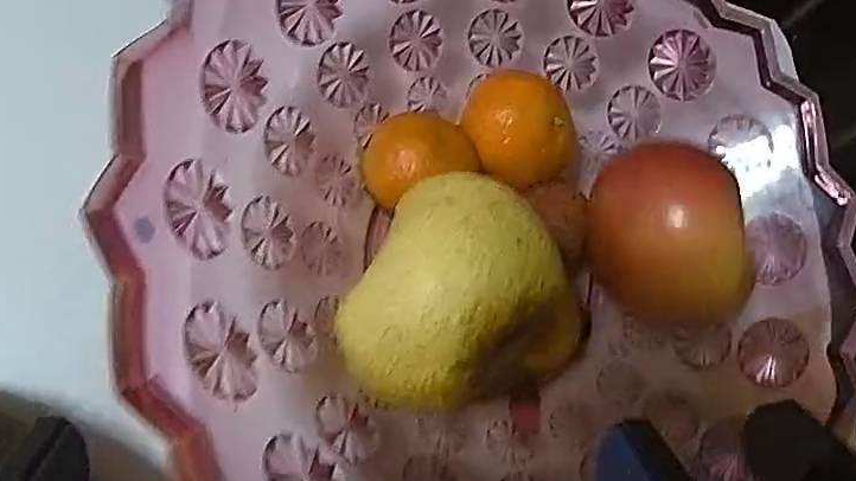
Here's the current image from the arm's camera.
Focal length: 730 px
On a mirror-reversed display of this view, which side of the red apple would the yellow pear show up on, right or left?
Right.
One statement says the red apple is right of the image centre; another says it is left. Which should be rejected, the second or the first?
The second.
